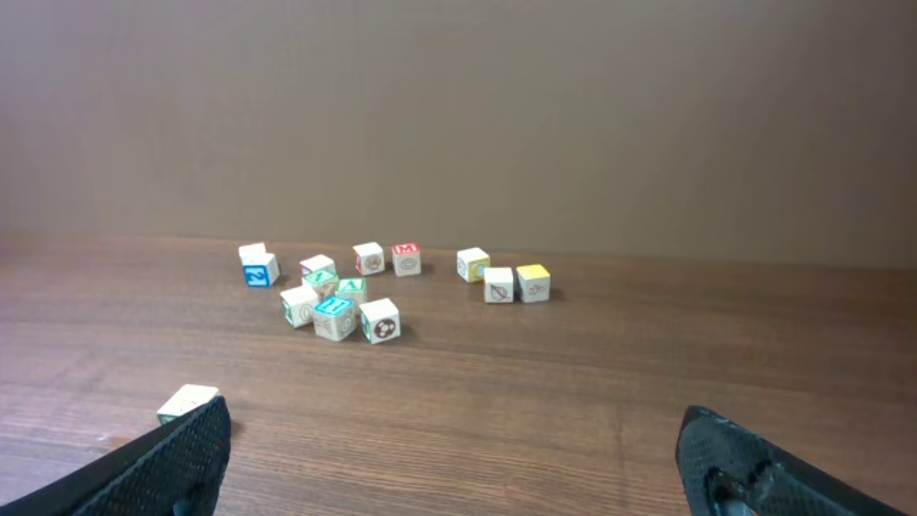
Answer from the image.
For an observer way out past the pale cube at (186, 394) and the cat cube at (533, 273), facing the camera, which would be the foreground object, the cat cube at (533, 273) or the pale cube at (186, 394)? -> the cat cube
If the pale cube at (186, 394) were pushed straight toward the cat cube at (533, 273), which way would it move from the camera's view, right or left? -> right
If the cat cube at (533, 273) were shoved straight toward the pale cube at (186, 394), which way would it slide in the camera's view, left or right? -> left
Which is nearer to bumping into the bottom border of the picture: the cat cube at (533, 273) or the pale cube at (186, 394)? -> the pale cube
